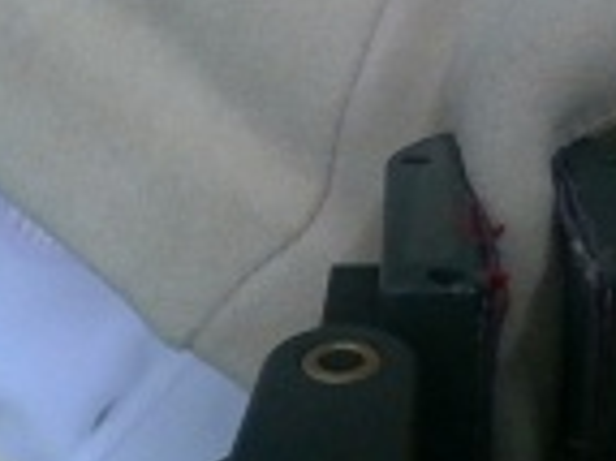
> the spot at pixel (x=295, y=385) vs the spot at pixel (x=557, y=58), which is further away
spot at pixel (x=557, y=58)
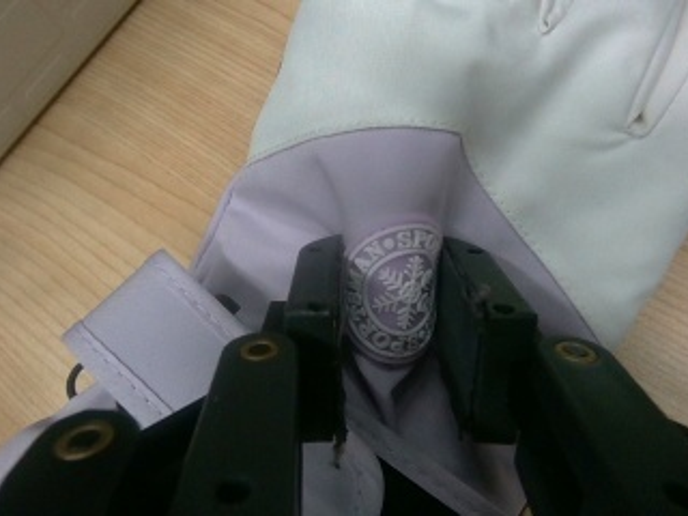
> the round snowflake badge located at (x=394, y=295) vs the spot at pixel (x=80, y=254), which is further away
spot at pixel (x=80, y=254)
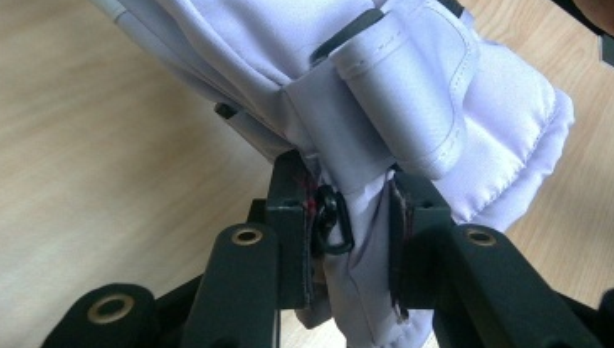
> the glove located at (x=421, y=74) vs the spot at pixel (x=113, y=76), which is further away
spot at pixel (x=113, y=76)
